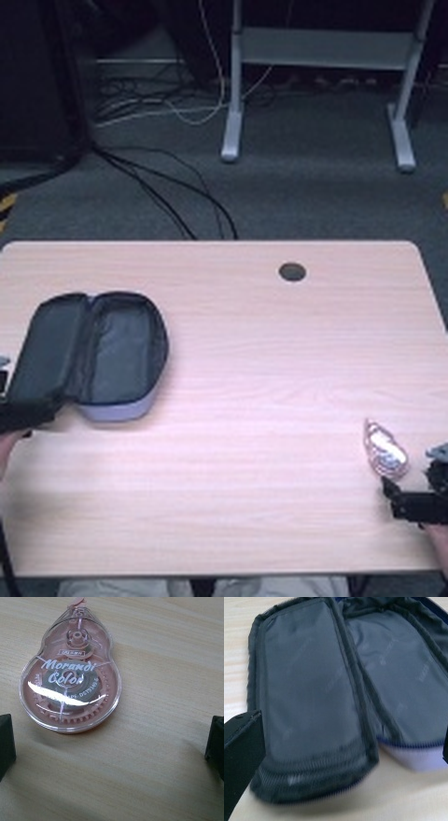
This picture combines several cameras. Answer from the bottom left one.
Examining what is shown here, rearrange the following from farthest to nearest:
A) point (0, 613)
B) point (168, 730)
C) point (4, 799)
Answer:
point (0, 613)
point (168, 730)
point (4, 799)

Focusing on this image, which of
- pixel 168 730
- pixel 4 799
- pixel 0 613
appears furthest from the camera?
pixel 0 613

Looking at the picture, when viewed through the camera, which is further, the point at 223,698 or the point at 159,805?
the point at 223,698

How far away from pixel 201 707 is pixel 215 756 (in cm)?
4.0

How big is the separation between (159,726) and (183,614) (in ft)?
0.30

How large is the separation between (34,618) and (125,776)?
4.90 inches

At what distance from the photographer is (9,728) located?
0.249ft

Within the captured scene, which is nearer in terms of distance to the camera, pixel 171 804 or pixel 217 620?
pixel 171 804

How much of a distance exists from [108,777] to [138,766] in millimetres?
16

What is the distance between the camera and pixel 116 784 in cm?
9.6

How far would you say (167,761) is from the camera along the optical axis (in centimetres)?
10.3

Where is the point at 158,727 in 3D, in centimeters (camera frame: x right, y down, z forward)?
(2.4, 1.0, 11.1)

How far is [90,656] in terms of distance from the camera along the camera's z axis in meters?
0.11

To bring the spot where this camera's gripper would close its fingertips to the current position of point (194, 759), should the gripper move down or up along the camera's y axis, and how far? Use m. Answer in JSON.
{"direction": "down", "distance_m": 0.019}

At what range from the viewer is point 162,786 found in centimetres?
9.7

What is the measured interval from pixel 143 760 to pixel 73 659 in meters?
0.06

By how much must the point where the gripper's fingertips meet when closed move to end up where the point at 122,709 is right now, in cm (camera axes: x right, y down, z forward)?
(0.9, -0.6, 0.1)

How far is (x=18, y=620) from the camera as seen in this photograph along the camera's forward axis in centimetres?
14.1

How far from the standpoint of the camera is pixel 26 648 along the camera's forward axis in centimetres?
12.9

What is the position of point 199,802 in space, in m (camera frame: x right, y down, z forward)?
(0.039, 0.042, 0.096)

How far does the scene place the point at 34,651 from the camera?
0.13 meters

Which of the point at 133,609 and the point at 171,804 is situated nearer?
the point at 171,804

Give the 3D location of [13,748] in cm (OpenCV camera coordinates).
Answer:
(-4.0, 1.6, 7.9)

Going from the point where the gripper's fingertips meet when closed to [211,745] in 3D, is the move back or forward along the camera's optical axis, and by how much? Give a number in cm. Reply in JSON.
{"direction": "back", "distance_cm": 2.7}

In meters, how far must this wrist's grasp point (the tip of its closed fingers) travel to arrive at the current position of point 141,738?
0.02

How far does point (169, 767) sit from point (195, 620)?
4.25 inches

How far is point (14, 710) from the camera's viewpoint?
0.356 ft
